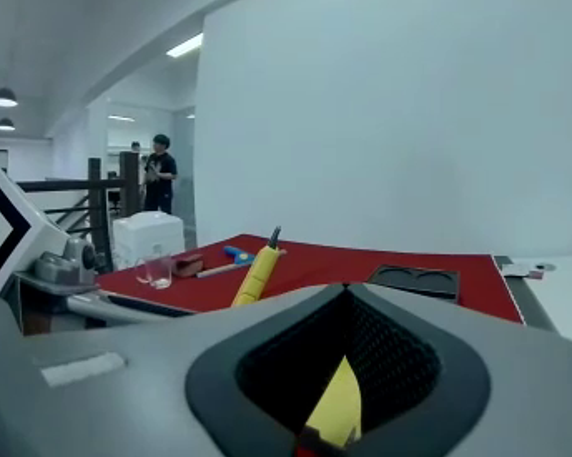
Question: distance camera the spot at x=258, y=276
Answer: ~17.9 cm

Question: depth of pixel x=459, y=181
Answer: ~74.7 cm

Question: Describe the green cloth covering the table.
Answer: The covering on the table is red, not green.

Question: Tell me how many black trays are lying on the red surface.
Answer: There is one black tray on the red surface.

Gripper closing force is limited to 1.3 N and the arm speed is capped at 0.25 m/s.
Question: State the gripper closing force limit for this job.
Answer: The gripper closing force limit is 1.3 N.

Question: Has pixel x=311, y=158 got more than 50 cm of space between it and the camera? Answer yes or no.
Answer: yes

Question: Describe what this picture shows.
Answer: A gripper is in front of a red-topped table holding a yellow tool, a blue-handled item, a clear cup and a black tray, with a white wall behind and a person in dark clothes standing in the background.

